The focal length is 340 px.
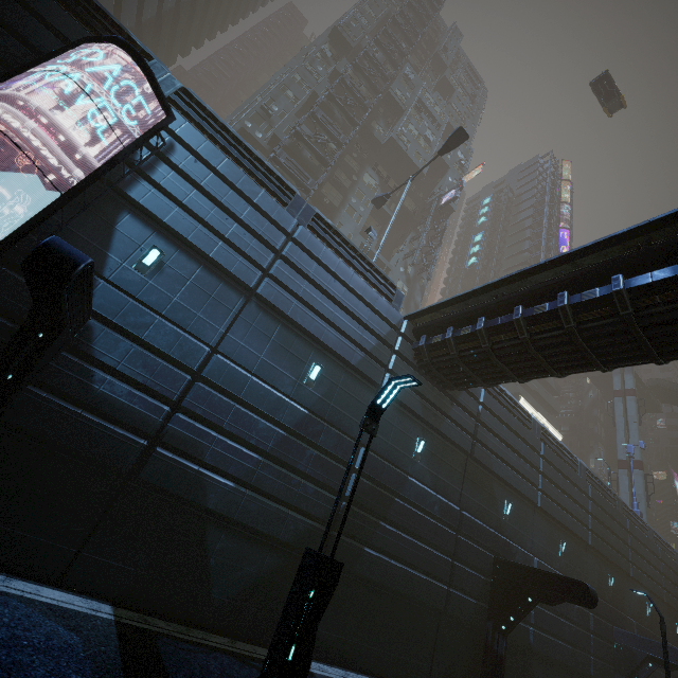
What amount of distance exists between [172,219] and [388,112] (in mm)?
41617

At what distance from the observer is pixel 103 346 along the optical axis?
8.18 metres

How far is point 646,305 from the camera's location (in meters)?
8.72

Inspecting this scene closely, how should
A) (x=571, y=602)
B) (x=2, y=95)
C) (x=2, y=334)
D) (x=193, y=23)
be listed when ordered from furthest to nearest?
1. (x=193, y=23)
2. (x=571, y=602)
3. (x=2, y=95)
4. (x=2, y=334)

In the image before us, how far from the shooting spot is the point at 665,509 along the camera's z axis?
217ft

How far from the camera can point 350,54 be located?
4322 cm

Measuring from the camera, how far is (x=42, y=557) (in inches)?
272

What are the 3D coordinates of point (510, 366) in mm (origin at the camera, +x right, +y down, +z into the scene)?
(6151, 971, 12188)

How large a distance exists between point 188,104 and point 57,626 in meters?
14.1

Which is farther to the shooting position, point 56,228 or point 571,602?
point 571,602

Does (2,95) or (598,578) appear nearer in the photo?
(2,95)

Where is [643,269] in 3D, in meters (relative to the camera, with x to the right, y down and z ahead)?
(7.98, -1.82, 8.88)

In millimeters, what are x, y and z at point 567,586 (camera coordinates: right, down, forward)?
(8297, 8990, 12320)

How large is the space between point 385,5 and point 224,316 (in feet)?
214

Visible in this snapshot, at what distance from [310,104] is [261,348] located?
35402 millimetres

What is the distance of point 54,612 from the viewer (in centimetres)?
597

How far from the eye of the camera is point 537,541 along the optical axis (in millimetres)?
17281

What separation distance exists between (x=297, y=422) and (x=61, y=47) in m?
12.0

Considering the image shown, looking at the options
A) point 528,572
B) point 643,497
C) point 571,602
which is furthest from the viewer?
point 643,497

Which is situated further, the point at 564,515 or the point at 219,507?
the point at 564,515

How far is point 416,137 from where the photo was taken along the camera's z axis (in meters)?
41.8

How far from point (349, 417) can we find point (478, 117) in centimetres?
7077

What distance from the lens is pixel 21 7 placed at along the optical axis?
29.1ft
